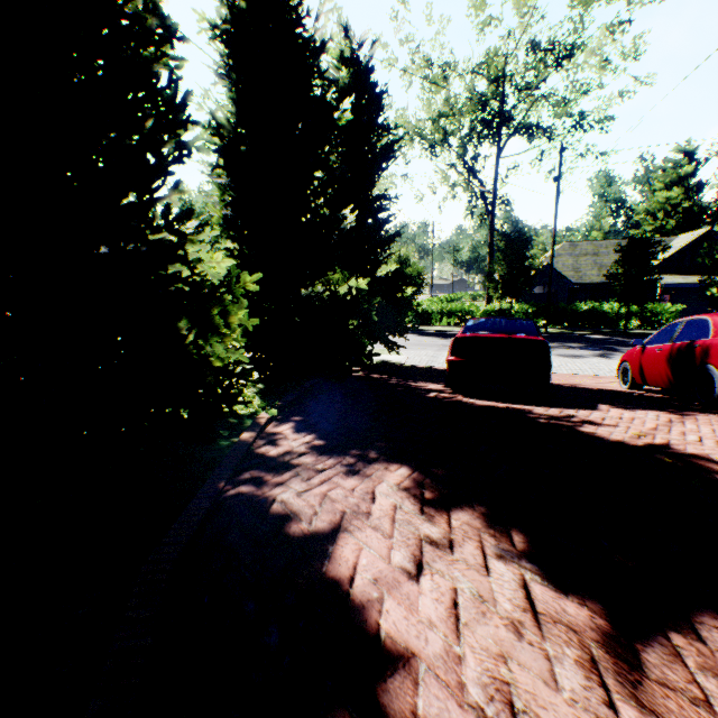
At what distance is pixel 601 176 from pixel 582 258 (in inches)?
2010

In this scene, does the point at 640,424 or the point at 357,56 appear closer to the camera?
the point at 640,424

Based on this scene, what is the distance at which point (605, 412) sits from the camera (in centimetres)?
556

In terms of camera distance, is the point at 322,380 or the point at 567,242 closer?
the point at 322,380

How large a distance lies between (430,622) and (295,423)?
3526 millimetres

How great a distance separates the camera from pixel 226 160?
7.74m

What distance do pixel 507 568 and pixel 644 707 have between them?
778mm

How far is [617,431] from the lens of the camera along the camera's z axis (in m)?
4.51

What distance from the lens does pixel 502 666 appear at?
161 cm

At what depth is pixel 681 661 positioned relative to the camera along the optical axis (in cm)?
162

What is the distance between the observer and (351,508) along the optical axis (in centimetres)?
278

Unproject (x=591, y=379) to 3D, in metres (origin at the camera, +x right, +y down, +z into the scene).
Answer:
(7.45, 0.66, 11.49)

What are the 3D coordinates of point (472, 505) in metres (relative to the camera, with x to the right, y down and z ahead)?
(0.89, 1.14, 2.80)

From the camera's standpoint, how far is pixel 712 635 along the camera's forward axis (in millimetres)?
1731

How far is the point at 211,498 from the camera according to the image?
2.92 m

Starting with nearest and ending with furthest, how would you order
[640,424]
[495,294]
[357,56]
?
[640,424] < [357,56] < [495,294]

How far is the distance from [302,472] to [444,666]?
6.79ft

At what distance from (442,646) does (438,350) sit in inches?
698

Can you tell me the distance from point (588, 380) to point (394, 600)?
11428 mm

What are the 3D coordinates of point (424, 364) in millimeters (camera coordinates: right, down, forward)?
(2895, 223, 15836)

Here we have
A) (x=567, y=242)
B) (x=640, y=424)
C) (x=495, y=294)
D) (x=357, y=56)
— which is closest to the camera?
(x=640, y=424)

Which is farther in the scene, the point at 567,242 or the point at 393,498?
the point at 567,242

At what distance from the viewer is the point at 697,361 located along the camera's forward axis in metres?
5.95
